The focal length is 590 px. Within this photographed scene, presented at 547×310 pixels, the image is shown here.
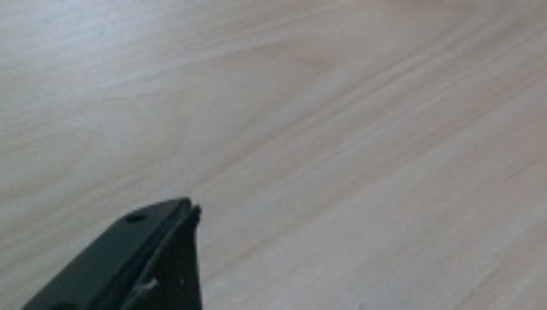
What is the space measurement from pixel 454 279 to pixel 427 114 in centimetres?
6.6

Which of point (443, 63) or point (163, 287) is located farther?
point (443, 63)

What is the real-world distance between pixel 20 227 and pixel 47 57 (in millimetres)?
67

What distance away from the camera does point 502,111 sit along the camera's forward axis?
0.209 m

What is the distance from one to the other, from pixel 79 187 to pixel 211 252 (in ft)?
0.139

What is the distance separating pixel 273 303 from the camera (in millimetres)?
153

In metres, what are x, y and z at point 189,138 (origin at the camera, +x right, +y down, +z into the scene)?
(-0.025, -0.005, 0.188)

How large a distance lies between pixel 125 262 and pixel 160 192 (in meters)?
0.096

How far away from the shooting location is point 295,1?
0.241 m

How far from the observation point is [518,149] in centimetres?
19.7

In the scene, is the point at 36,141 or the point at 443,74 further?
the point at 443,74

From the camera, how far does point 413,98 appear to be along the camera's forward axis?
20.9 cm

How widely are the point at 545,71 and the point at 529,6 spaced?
45 millimetres

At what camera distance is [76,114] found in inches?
7.52

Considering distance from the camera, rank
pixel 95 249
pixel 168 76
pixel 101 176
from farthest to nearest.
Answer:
pixel 168 76, pixel 101 176, pixel 95 249

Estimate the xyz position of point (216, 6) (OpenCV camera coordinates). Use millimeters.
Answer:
(-21, -56, 233)

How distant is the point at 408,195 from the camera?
0.590 feet

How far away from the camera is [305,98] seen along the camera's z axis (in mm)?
204

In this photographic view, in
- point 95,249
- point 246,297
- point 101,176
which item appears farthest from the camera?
point 101,176

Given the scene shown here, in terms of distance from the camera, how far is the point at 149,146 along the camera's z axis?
0.185m

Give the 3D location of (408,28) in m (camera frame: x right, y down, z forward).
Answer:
(0.055, -0.052, 0.237)

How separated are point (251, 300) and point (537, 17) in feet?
0.613

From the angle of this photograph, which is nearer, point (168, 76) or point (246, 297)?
point (246, 297)
